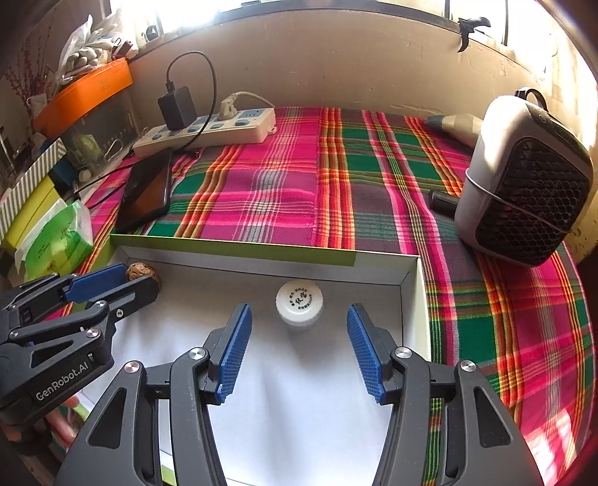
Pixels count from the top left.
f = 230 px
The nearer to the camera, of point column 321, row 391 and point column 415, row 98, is point column 321, row 391.
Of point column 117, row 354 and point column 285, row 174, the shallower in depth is point column 117, row 354.
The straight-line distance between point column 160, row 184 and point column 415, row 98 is 43.8 cm.
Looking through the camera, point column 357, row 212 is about 18.9 cm away.
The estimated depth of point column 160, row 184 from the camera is 22.9 cm.
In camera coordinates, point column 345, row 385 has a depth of 11.2 cm.
